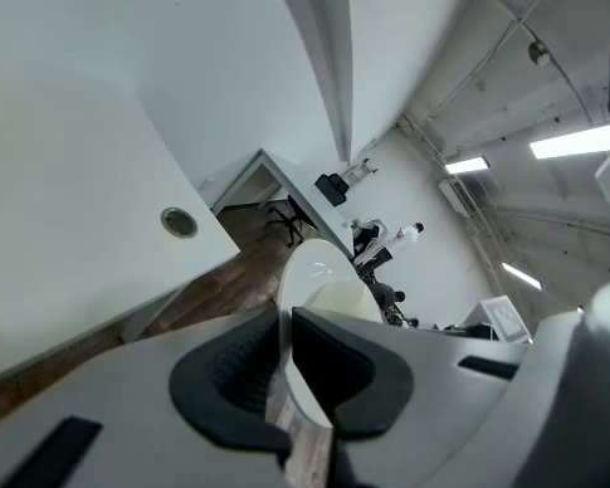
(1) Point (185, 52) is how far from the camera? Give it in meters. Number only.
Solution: 0.3
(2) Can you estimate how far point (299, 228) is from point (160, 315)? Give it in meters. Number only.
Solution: 2.1
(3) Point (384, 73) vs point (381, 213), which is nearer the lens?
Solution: point (384, 73)
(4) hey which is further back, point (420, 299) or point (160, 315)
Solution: point (420, 299)
